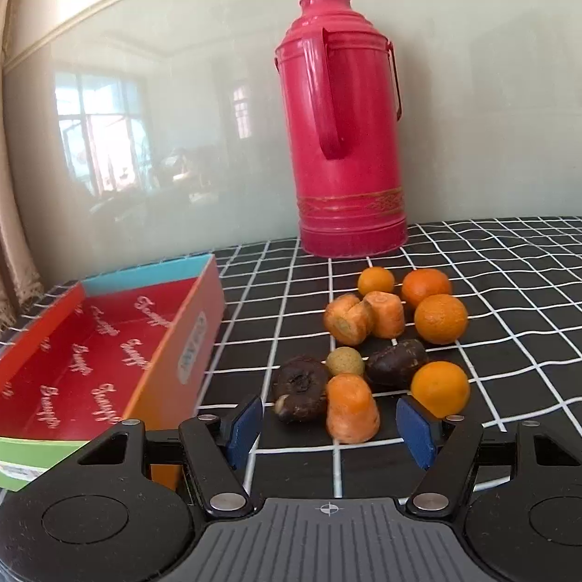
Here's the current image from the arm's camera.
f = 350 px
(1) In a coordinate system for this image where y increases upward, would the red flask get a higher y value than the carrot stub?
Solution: Yes.
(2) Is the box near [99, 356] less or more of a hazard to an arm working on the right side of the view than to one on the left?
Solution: Less.
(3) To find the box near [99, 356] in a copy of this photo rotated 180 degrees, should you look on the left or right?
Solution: Right.
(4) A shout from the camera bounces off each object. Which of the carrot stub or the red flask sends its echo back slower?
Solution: The red flask.
